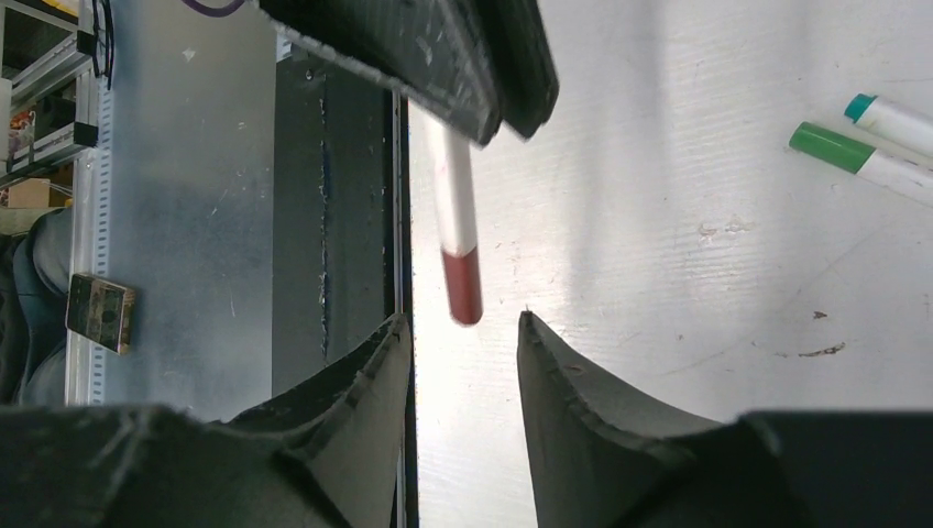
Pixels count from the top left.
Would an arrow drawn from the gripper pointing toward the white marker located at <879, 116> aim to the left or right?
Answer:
Right
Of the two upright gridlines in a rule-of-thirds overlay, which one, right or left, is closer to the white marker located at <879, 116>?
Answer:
Right
